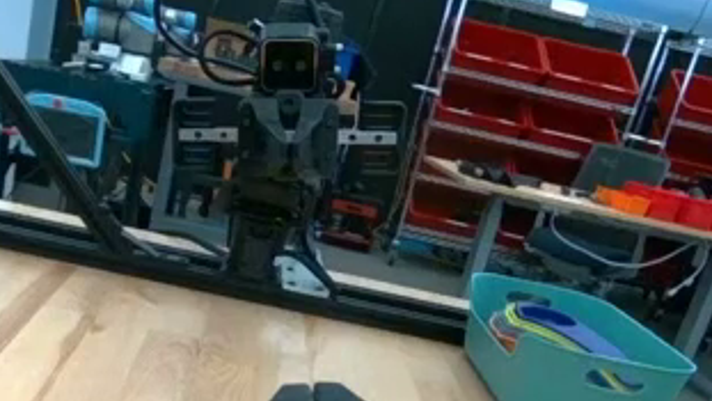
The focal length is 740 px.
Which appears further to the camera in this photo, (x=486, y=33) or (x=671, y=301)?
(x=486, y=33)

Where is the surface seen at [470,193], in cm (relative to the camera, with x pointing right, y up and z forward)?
(54.3, 2.3, 382.0)

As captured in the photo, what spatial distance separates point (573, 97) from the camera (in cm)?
408.7

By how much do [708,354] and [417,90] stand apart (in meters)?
2.017

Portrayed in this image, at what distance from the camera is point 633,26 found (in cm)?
435.2

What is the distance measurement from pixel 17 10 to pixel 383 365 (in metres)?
4.781

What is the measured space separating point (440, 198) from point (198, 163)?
329.2 centimetres

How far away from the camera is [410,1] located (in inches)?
171.61

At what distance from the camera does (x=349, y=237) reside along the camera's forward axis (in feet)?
12.737

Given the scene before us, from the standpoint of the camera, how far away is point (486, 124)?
406.1 centimetres

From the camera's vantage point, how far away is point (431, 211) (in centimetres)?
387.2

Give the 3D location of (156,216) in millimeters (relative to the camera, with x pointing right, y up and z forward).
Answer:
(-745, -57, 2705)

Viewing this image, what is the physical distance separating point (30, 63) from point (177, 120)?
2274 mm

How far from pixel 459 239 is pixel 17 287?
10.787ft

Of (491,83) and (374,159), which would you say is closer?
(374,159)

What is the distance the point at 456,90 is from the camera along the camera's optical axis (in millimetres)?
4148

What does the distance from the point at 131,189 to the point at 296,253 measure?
79.44 inches

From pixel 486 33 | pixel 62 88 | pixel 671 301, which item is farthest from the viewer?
pixel 486 33

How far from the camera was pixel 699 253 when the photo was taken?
12.010 feet

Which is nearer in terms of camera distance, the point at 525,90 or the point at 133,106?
the point at 133,106

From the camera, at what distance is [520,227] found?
3766 mm

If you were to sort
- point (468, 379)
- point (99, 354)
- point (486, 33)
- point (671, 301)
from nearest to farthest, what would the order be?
1. point (99, 354)
2. point (468, 379)
3. point (671, 301)
4. point (486, 33)

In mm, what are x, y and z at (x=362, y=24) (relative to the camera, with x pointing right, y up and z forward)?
(14, 986, 4401)
